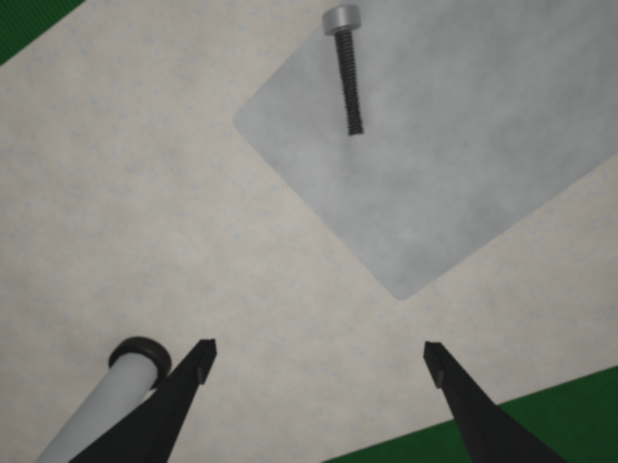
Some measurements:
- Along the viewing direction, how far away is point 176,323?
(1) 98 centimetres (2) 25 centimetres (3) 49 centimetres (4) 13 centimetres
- 3
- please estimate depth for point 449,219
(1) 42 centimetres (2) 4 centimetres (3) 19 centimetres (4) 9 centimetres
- 1
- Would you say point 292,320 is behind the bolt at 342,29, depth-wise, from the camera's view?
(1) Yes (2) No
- 1
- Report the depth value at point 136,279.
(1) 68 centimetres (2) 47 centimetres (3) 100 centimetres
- 2
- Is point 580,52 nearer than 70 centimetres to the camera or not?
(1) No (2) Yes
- 2
